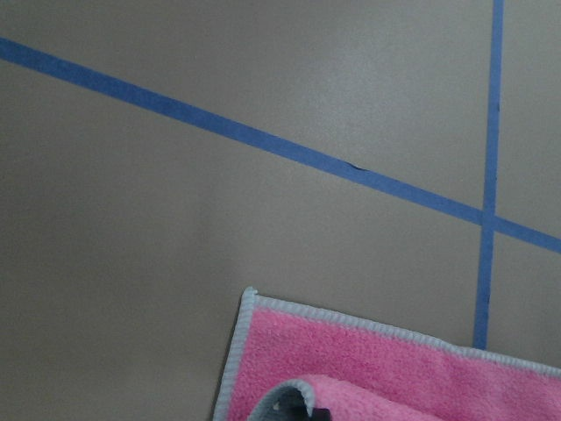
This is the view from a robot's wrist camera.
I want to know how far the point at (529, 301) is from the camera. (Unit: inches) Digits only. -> 10.2
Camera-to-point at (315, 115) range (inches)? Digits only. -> 9.2
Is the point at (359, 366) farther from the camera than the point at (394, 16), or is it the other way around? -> point at (394, 16)
